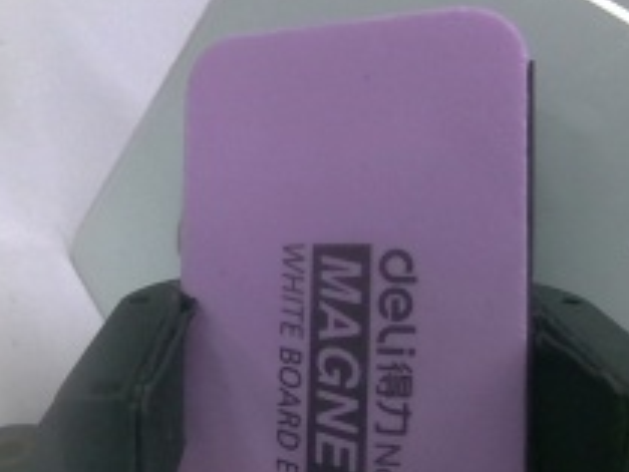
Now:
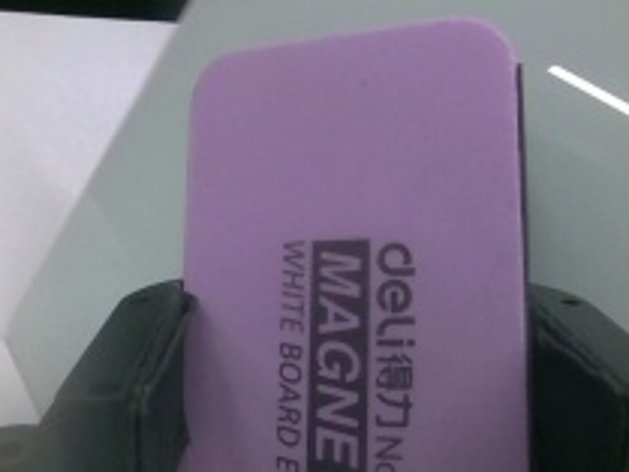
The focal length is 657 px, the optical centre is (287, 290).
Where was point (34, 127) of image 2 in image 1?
[77, 14]
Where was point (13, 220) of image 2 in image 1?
[67, 118]
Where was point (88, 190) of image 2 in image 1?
[183, 72]
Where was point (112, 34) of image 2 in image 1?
out of view
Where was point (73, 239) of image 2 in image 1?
[165, 132]
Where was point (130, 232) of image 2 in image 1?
hidden
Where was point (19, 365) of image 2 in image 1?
[97, 284]
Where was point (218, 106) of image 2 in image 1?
moved
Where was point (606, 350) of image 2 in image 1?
on the gripper
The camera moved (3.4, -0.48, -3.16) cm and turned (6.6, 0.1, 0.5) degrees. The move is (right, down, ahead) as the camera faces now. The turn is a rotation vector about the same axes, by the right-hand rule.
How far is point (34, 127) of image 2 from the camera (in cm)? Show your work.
In image 1: (77, 14)
Lens distortion: small
Without the rotation = (77, 14) rotated by (-6.6, -0.1, -0.5) degrees = (82, 101)
Parallax in x = 82 - 34 = 48 px
Pixels from centre = 82 - 287 = -205 px
Depth = (focal length * move right - pixels from centre * move ahead) / parallax = (657 * 3.4 - (-205) * (-3.16)) / 48 = (2233.8 - 647.8) / 48 = 1586 / 48 = 33.0 cm
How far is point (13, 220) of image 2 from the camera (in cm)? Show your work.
In image 1: (67, 118)
Lens distortion: small
Without the rotation = (67, 118) rotated by (-6.6, -0.1, -0.5) degrees = (70, 199)
Parallax in x = 70 - 13 = 57 px
Pixels from centre = 70 - 287 = -217 px
Depth = (focal length * move right - pixels from centre * move ahead) / parallax = (657 * 3.4 - (-217) * (-3.16)) / 57 = (2233.8 - 685.72) / 57 = 1548.08 / 57 = 27.2 cm
